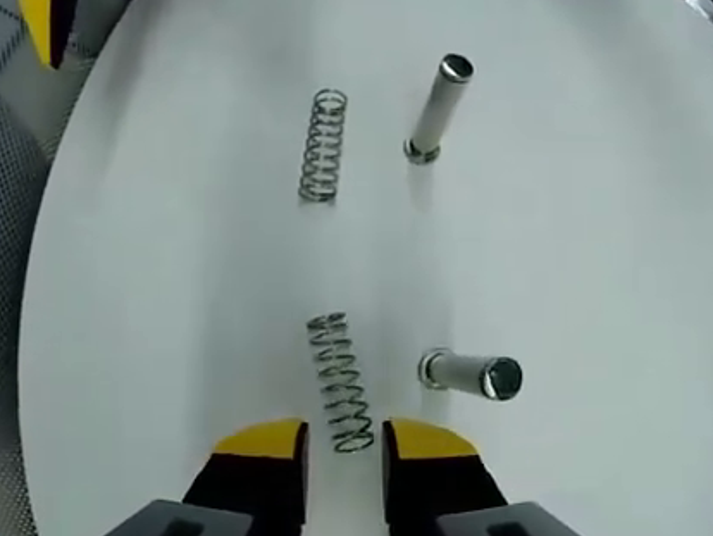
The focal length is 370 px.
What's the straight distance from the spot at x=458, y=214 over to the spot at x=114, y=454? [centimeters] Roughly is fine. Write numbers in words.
Eighteen centimetres.

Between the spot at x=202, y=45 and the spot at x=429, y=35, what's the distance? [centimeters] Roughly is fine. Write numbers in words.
Thirteen centimetres.

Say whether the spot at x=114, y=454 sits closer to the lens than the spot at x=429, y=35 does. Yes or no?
Yes.

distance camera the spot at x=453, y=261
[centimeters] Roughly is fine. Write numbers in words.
Fifteen centimetres.

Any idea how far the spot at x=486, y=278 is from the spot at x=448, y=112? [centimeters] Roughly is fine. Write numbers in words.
Seven centimetres.

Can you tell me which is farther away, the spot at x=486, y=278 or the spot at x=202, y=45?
The spot at x=202, y=45.

